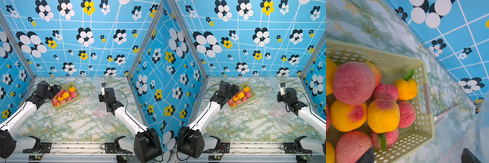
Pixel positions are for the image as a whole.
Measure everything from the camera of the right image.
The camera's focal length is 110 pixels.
**Question:** Are my finger tips less than 10 centimeters off from the pink peach at (352, 149)? (Y/N)
**Answer:** N

**Question:** Robot, is the basket at (347, 49) under 50 centimeters from your finger tips? (Y/N)
**Answer:** Y

